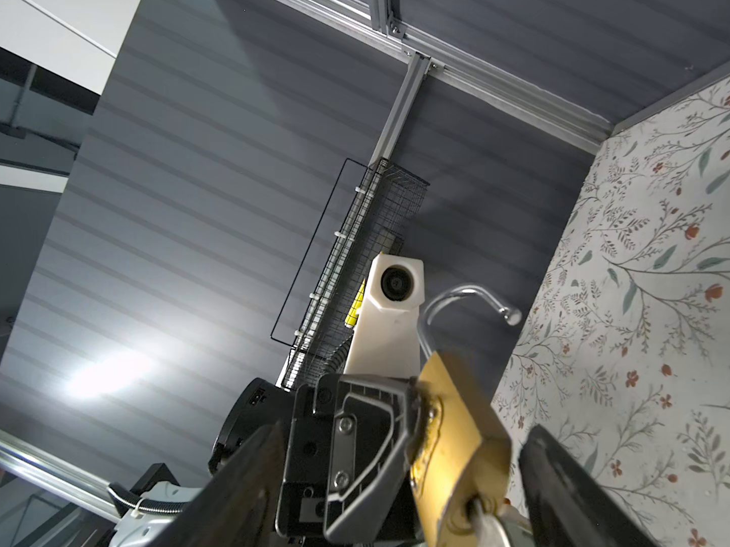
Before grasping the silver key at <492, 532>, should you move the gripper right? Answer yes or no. yes
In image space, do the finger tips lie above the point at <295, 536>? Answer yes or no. yes
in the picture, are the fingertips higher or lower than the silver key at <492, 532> higher
